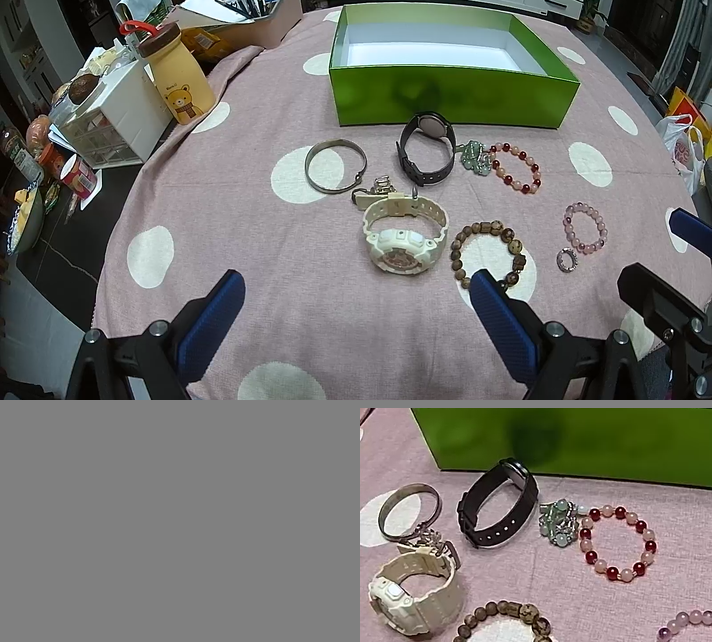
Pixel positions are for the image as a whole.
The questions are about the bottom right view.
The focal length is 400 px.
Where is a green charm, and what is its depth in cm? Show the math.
Position in the image: (558, 520)
Edges: (539, 526), (578, 521)
Span in pixels = √((578 - 539)² + (526 - 521)²) = 39 px
Actual span ≈ 2.8 cm
Depth = focal length × actual span / span in pixels = 400 × 2.8 / 39 = 28.7 cm
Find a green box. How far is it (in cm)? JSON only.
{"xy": [586, 443], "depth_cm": 29.1}
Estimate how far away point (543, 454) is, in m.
0.311
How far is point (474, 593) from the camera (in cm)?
26.4
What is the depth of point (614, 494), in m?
0.306
